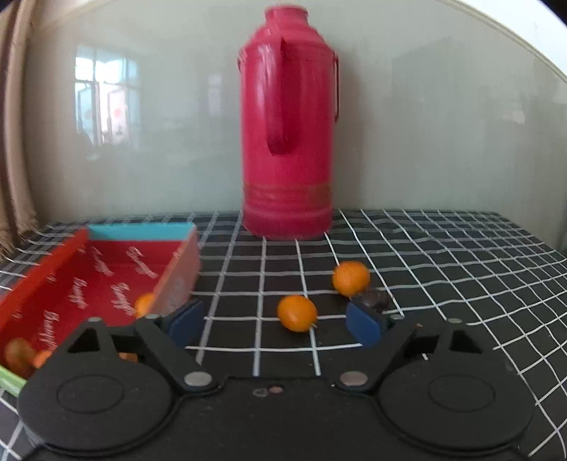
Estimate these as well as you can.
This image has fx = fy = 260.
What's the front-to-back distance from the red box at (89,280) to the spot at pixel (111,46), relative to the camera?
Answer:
0.090 m, approximately.
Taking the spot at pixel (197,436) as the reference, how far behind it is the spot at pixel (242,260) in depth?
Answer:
Depth difference is 0.285 m.
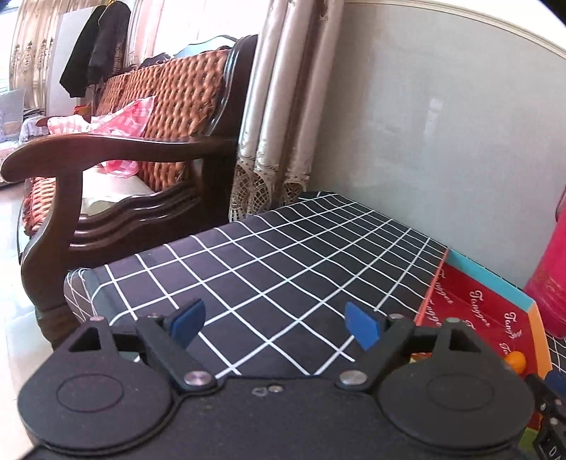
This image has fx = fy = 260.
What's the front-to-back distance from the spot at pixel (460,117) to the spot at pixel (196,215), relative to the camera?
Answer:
0.275 m, approximately.
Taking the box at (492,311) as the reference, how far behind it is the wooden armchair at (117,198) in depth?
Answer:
Depth difference is 0.300 m.
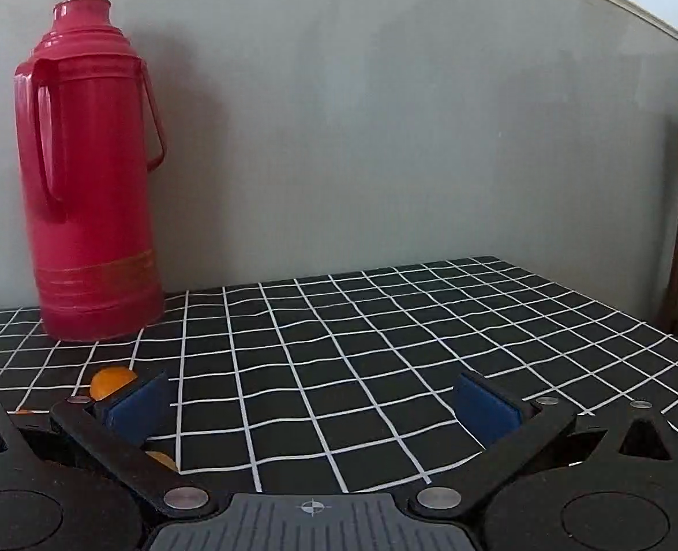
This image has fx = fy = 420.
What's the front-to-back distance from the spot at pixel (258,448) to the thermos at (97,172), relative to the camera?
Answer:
0.099 m, approximately.
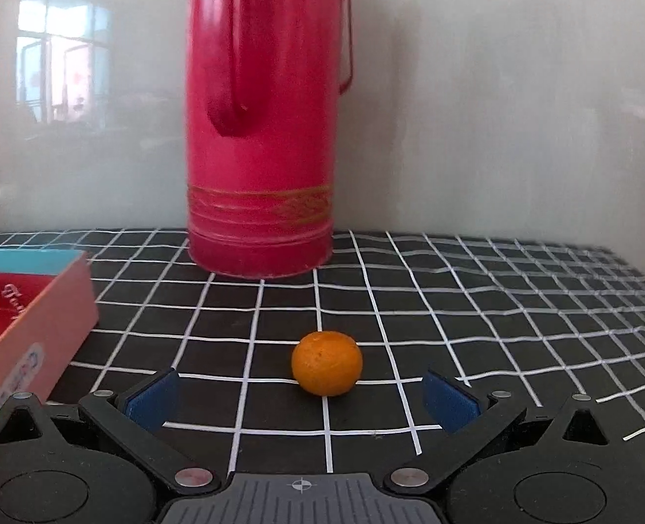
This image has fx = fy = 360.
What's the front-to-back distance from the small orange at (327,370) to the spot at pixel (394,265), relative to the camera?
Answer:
0.174 m, approximately.
